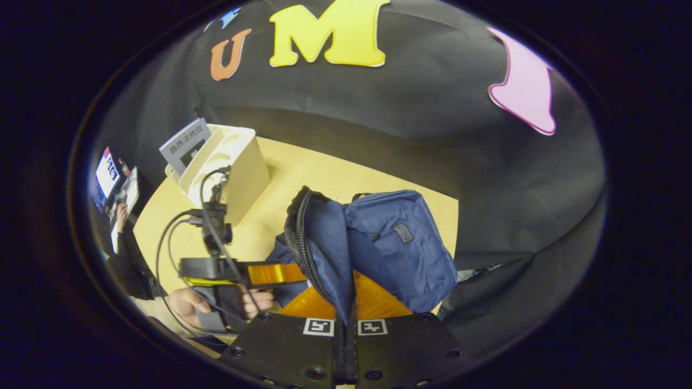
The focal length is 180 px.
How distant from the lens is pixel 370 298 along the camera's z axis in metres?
0.099

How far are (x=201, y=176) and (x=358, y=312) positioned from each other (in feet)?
1.369

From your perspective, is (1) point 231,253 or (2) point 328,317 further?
(1) point 231,253

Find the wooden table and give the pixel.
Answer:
[313, 173]

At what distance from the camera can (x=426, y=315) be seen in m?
0.069

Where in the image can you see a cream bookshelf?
(238,162)

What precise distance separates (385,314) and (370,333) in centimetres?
2.3

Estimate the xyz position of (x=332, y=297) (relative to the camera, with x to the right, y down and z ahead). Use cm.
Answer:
(-0.6, 5.9, 9.5)

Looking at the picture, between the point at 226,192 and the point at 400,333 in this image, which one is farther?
the point at 226,192

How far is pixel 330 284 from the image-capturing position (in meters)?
0.102

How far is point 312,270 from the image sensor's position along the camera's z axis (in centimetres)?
10.8

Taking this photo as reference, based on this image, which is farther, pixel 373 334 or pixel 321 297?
pixel 321 297

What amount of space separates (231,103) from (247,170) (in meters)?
0.406

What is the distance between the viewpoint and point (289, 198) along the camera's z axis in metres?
0.452

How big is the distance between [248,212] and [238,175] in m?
0.133

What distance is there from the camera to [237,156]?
309 mm

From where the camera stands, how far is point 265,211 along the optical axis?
16.99 inches

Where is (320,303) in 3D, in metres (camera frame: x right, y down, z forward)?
(-0.013, 0.064, 0.094)

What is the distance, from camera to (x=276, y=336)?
0.054 meters
